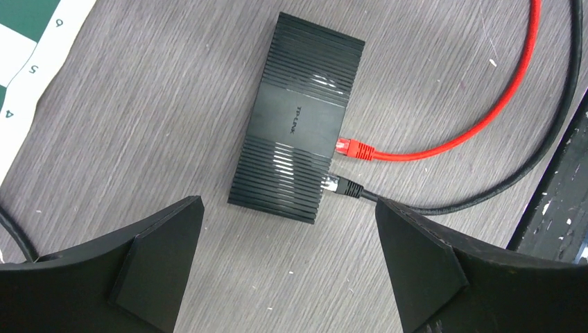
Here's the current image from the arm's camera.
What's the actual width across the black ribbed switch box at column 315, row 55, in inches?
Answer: Around 2.5 inches across.
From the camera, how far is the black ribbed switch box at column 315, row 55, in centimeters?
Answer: 21.2 centimeters or so.
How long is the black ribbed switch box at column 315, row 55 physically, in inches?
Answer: I'd say 5.4 inches.
